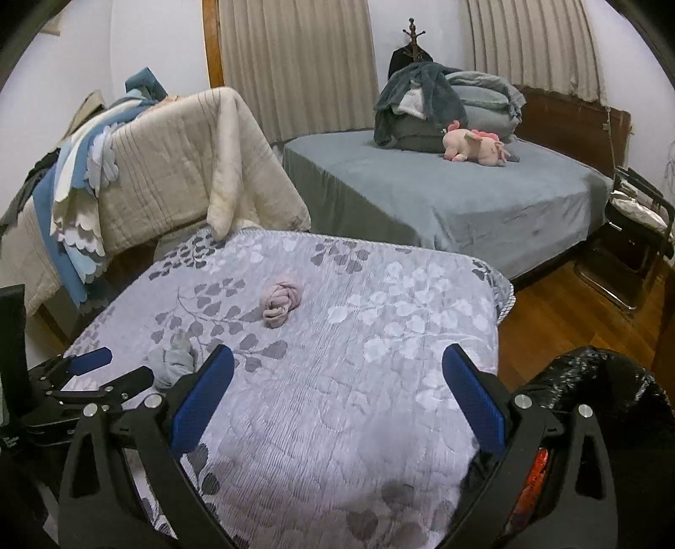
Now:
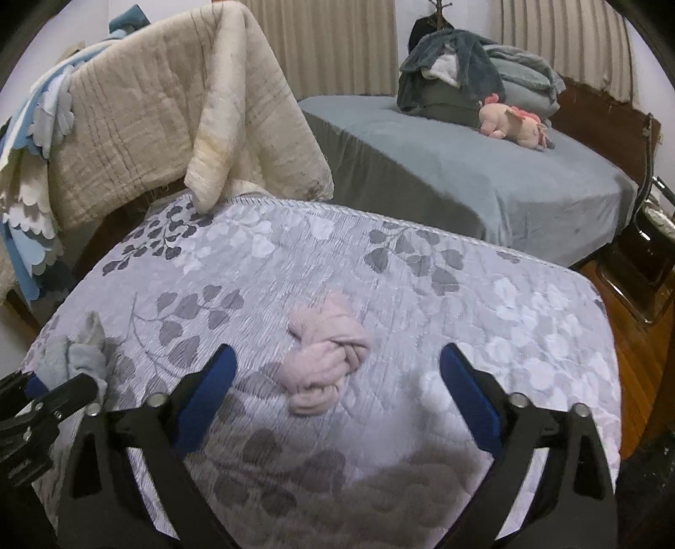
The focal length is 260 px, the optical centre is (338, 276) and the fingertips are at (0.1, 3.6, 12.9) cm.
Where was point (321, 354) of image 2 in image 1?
[274, 290]
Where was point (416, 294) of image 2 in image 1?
[336, 274]
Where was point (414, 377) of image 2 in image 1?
[325, 309]
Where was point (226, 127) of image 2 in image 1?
[231, 185]
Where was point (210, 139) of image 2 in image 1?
[221, 194]
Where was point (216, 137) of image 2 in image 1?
[225, 192]
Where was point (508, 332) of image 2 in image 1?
[387, 289]
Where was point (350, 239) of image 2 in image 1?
[304, 249]
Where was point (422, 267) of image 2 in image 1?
[342, 260]
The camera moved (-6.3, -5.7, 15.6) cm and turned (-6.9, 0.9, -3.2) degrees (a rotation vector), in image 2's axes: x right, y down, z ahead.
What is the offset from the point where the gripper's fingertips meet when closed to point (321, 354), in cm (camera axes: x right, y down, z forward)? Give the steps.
Same point in image 1: (274, 290)
Lens distortion: small
Without the rotation = (274, 290) rotated by (6.9, -0.9, 3.2) degrees = (270, 255)
Disparity in y = 255 - 354 = -99 px
Pixels from centre = 255 - 276 = -21 px
Depth = (focal length * move down - pixels from centre * move ahead) / disparity = (260 * (-5.7) - (-21) * 15.6) / (-99) = (-1482 - (-327.6)) / (-99) = -1154.4 / (-99) = 11.7 cm
Right of the camera = (x - centre x) * depth / focal length = (321 - 338) * 11.7 / 260 = -0.8 cm
Down from the camera = (y - centre y) * depth / focal length = (354 - 276) * 11.7 / 260 = 3.5 cm
Offset = (right, down, depth) - fingertips = (-0.8, 3.5, 11.7) - (0.1, 3.6, 12.9) = (-0.9, -0.1, -1.2) cm
Is that point where the fingertips would close? yes
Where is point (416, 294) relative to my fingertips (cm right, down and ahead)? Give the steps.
Same point in image 1: (336, 274)
Lens distortion: small
Without the rotation = (336, 274) rotated by (6.9, -0.9, 3.2) degrees = (333, 242)
Disparity in x = 333 - 416 = -83 px
Pixels from centre = 333 - 338 = -5 px
Depth = (focal length * move right - pixels from centre * move ahead) / disparity = (260 * (-6.3) - (-5) * 15.6) / (-83) = (-1638 - (-78)) / (-83) = -1560 / (-83) = 18.8 cm
Right of the camera: about 5.8 cm
Down from the camera: about 1.3 cm
Offset = (right, down, depth) - fingertips = (5.8, 1.3, 18.8) - (0.1, 3.6, 12.9) = (5.7, -2.3, 5.9) cm
Is that point where the fingertips would close? no
